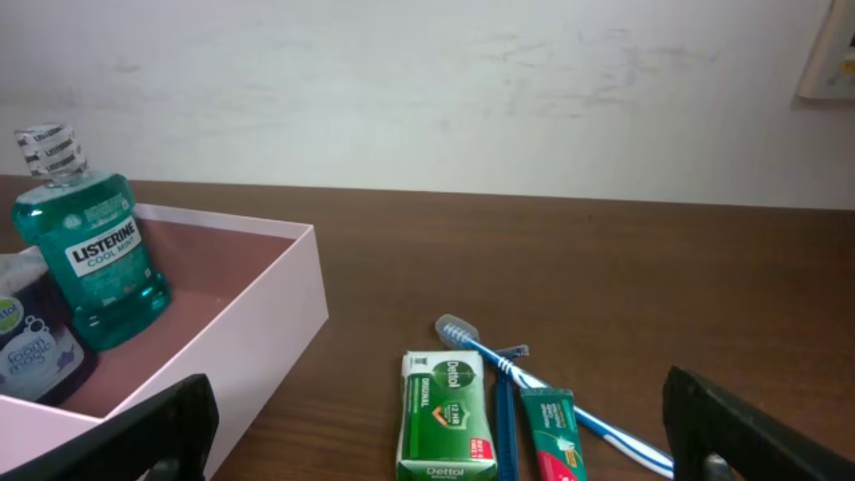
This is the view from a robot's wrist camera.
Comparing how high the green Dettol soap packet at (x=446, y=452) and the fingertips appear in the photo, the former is lower.
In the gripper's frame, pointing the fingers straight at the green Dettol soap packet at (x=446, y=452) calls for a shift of 12 mm right and 133 mm down.
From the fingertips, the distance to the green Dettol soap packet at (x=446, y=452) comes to 164 mm.
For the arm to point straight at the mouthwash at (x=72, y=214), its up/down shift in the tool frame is 39 mm down.
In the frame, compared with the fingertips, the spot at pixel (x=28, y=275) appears higher.
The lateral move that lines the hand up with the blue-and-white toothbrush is 25 mm right.
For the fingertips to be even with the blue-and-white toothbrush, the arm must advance 199 mm.
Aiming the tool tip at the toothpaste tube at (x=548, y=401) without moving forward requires 80 mm right and 141 mm down.
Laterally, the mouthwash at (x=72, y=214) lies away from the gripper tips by 249 mm left.
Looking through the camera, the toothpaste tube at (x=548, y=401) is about 280 mm away.
